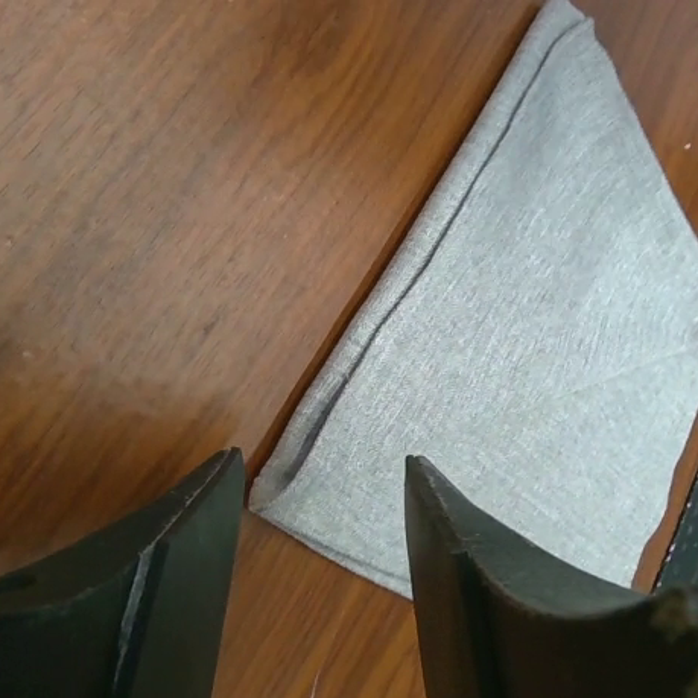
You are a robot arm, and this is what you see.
<question>Whether the grey cloth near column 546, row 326 is to the gripper's right. (Y/N)</question>
<answer>Y</answer>
<question>Tell me whether the jaws would still fall short of the grey cloth once pushed 20 centimeters along their axis. (Y/N)</question>
<answer>N</answer>
